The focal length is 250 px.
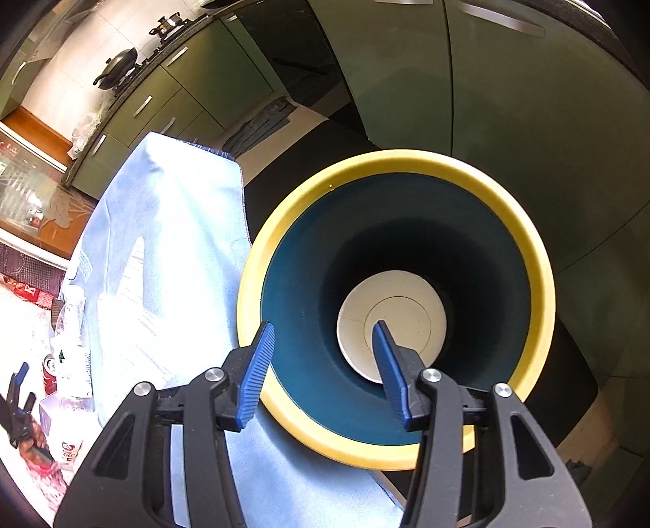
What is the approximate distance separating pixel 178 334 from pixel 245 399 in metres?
0.115

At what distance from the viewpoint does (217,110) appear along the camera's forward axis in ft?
3.902

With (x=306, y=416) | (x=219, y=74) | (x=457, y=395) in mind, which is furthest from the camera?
(x=219, y=74)

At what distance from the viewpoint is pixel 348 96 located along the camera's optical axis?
2.403 feet

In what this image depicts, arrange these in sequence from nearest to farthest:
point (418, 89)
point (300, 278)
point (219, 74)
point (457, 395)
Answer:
point (457, 395), point (300, 278), point (418, 89), point (219, 74)

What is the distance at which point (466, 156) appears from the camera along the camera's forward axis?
48.8 cm

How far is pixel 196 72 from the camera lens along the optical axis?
3.032 ft

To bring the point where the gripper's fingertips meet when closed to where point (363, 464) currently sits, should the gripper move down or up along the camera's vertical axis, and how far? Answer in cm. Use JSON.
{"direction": "down", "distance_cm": 8.9}

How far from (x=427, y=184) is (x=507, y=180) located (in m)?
0.410

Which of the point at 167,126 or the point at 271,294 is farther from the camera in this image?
the point at 167,126

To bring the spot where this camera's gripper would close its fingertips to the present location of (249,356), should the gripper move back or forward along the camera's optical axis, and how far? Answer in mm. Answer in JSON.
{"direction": "back", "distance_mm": 39}

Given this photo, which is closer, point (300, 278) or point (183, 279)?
point (183, 279)

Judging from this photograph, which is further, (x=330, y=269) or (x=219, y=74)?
(x=219, y=74)

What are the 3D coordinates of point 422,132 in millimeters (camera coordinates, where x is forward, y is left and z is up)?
(568, -273, 362)

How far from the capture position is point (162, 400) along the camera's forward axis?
0.208 feet

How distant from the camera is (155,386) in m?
0.147

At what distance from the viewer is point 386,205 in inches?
8.36

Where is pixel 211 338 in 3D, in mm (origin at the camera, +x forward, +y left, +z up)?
(168, 82, -54)

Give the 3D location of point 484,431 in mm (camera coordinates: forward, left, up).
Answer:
(56, -54, -55)

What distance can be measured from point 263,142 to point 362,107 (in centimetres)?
74.9

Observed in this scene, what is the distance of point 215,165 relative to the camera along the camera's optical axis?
302 mm

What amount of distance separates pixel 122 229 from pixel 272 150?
3.736 feet

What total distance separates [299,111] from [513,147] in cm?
123.7

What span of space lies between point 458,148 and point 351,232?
1.552 feet

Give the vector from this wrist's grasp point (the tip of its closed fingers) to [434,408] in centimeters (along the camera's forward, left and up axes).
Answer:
(-7.0, -3.2, -0.6)

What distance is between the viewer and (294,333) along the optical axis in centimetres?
21.6

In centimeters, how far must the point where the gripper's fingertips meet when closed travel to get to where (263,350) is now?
3.7
